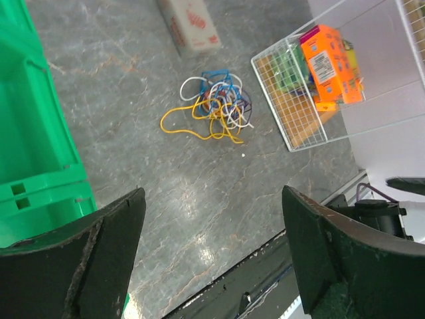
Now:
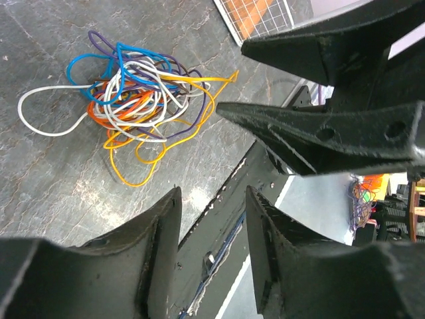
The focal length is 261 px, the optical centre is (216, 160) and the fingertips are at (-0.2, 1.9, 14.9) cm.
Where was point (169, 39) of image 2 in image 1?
[247, 136]
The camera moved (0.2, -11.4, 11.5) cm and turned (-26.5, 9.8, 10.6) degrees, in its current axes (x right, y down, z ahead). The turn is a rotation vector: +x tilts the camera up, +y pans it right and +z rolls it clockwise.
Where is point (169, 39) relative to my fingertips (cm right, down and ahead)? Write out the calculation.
Match in image 1: (247, 136)
Lens distortion: small
With the camera's turn undone = (247, 136) rotated by (26.5, -9.8, -10.6) degrees = (185, -3)
Shift in y = -3 - 39 = -42 px
Pixels from centre = -3 - 160 = -163 px
Depth = (focal length * move down - pixels from centre * move ahead) / shift = (261 * (-11.4) - (-163) * 11.5) / (-42) = (-2975.4 - (-1874.5)) / (-42) = -1100.9 / (-42) = 26.2 cm
Right of the camera ~ -4.9 cm
Down from the camera ~ -12.2 cm
Offset = (right, down, depth) - fingertips = (-4.9, -12.2, 26.2) - (-0.2, 1.9, 14.9) = (-4.7, -14.1, 11.3) cm
Between the fingers? no
